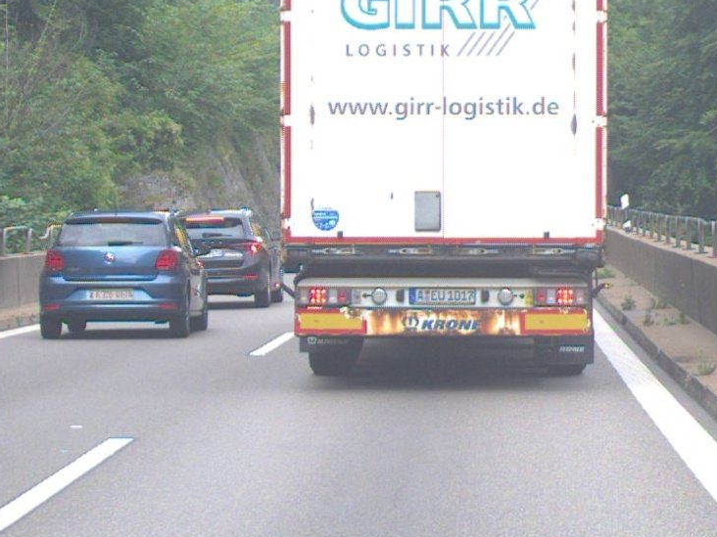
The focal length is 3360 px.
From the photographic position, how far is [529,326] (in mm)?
25678

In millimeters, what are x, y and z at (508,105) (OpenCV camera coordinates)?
(1140, -1231, 25424)

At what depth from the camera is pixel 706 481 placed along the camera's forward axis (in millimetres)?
18416

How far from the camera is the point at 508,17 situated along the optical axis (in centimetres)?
2541

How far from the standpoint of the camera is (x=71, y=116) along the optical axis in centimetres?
7712

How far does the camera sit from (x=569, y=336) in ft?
84.5

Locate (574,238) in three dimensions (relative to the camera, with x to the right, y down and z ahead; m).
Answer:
(1.64, -0.23, 25.39)

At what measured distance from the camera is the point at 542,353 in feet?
89.4

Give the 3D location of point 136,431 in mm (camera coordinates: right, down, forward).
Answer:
(-1444, 1059, 21910)

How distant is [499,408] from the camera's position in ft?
81.9

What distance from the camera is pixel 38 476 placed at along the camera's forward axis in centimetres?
1845

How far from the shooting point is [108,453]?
20.1m
